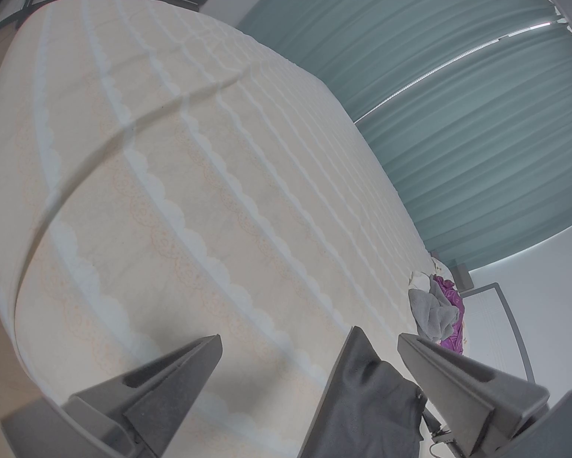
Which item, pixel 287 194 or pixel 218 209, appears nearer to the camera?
pixel 218 209

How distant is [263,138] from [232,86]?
12.0cm

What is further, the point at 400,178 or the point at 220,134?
the point at 400,178

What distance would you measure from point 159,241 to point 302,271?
146 millimetres

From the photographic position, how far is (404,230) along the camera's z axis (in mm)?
770

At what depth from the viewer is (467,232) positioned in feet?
3.992

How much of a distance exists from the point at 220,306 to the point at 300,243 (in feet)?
0.405

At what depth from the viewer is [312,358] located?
0.167 meters

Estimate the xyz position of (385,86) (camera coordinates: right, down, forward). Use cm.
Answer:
(69.9, -108.8, 113.7)

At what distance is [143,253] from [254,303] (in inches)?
3.70

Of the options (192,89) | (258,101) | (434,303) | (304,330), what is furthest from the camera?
(434,303)

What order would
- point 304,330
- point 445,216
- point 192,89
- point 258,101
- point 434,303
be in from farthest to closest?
point 445,216 → point 434,303 → point 258,101 → point 192,89 → point 304,330

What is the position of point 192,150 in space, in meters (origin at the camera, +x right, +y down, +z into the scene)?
(-0.096, -0.080, 0.183)

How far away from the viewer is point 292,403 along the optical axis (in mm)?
129

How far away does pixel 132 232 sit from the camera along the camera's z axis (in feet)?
0.385

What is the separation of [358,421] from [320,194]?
0.328 m

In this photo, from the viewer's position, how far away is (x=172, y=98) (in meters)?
0.182

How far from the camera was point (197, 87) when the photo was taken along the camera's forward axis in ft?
0.712

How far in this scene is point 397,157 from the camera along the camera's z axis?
1.318 m

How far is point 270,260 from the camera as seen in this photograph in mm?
191

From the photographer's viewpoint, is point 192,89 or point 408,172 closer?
point 192,89

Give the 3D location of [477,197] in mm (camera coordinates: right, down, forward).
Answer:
(1489, -286, 1075)

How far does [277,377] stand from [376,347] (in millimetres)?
195
